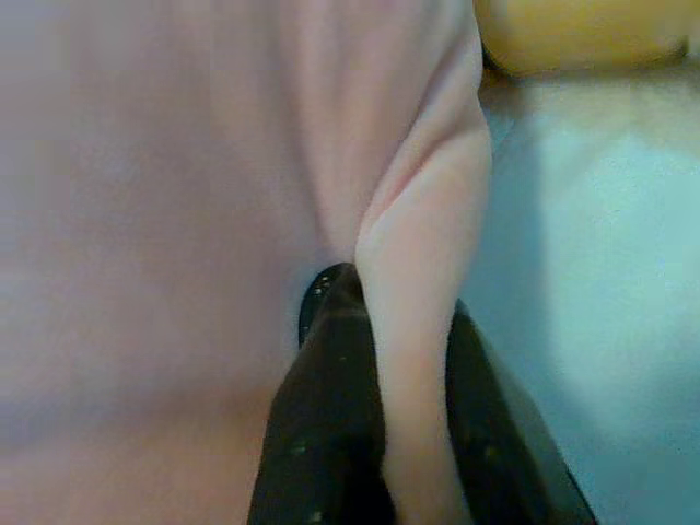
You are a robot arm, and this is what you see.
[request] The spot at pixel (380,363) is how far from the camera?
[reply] It's 62 millimetres away.
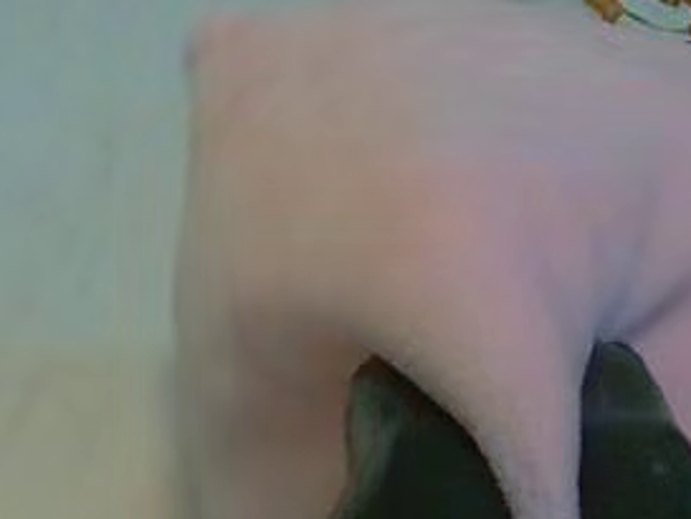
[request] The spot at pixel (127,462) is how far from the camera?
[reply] It's 417 millimetres away.
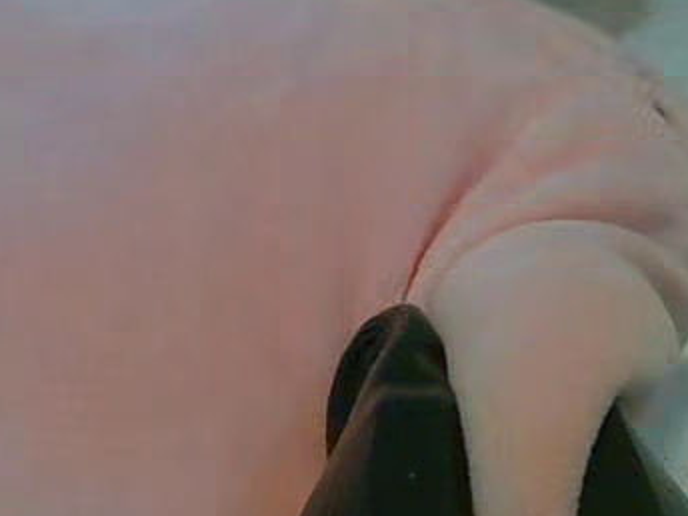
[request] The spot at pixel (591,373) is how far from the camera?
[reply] It's 68 millimetres away.
